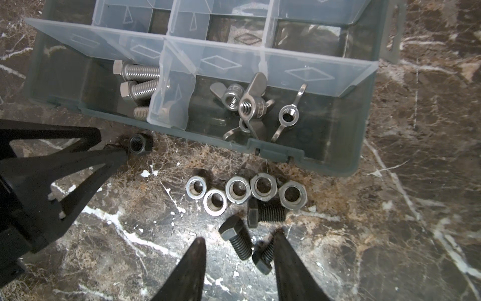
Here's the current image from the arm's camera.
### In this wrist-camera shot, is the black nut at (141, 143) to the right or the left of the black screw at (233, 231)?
left

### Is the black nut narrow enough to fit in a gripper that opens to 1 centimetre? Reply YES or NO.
NO

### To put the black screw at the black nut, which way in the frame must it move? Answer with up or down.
up

